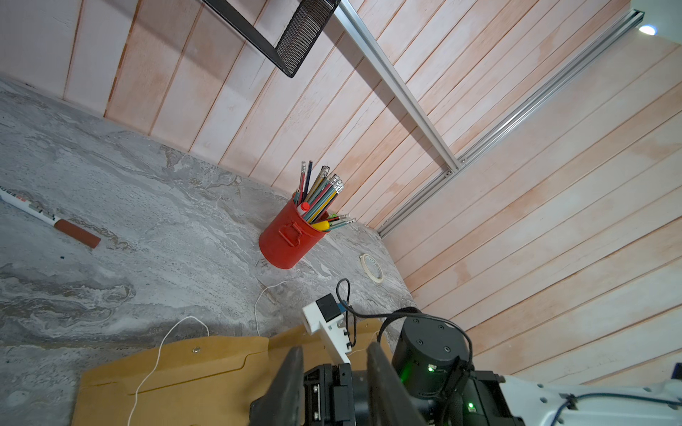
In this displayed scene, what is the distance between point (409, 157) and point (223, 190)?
0.583m

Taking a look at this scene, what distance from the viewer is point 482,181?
830 mm

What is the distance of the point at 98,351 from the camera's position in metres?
0.228

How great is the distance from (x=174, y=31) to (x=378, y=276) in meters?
0.687

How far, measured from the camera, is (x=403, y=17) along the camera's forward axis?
49.5 centimetres

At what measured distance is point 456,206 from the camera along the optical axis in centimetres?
86.9

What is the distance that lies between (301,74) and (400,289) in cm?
64.1

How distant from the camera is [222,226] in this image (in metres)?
0.428

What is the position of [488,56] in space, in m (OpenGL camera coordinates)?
(0.403, 0.397, -0.628)

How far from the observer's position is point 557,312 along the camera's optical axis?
2.129ft

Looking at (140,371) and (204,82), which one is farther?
(204,82)

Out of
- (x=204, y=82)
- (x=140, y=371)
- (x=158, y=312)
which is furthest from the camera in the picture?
(x=204, y=82)

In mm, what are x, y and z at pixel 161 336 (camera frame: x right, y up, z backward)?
(-196, -125, -269)

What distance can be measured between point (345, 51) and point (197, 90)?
11.92 inches

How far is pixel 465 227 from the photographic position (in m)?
0.837

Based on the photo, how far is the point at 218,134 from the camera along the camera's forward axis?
51.5 centimetres

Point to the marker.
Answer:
[49, 218]

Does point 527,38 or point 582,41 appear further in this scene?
point 582,41
